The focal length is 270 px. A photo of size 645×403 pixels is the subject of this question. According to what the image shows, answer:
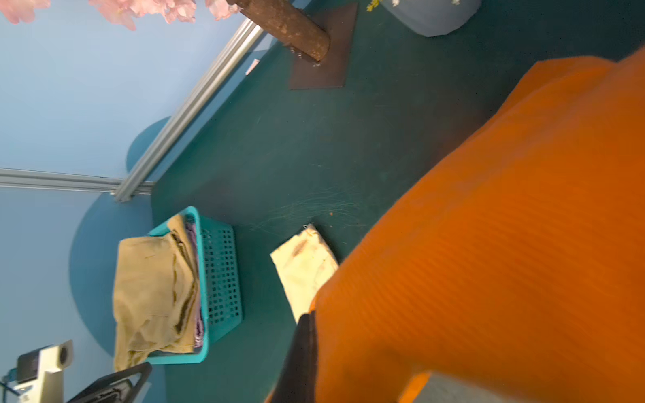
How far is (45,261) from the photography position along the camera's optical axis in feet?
2.395

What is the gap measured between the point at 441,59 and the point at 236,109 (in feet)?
1.587

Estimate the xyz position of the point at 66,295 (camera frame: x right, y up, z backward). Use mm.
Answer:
(-692, -235, -737)

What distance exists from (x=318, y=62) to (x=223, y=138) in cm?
32.6

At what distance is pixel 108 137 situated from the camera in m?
0.723

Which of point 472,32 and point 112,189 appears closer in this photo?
point 472,32

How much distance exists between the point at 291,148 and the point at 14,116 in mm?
634

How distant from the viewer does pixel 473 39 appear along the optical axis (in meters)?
0.347

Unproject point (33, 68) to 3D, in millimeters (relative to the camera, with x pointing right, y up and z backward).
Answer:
(-574, 246, -515)

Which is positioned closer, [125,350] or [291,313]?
[291,313]

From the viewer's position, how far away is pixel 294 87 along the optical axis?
1.787ft

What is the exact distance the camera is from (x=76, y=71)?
1.788 ft

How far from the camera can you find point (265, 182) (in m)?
0.579

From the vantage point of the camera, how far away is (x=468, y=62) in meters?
0.351

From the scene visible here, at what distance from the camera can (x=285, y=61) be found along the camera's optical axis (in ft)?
1.866

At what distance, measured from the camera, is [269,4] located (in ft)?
1.186

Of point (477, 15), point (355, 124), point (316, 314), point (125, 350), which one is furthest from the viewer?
point (125, 350)

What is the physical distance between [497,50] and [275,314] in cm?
52.5

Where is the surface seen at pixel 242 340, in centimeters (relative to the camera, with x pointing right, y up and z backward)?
(-17.0, -27.2, -58.7)

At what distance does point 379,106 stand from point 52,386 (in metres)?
0.570

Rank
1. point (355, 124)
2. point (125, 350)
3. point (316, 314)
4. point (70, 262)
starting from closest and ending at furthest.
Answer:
point (316, 314)
point (355, 124)
point (125, 350)
point (70, 262)

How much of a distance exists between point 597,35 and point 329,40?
364 millimetres

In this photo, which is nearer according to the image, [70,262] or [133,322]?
[133,322]
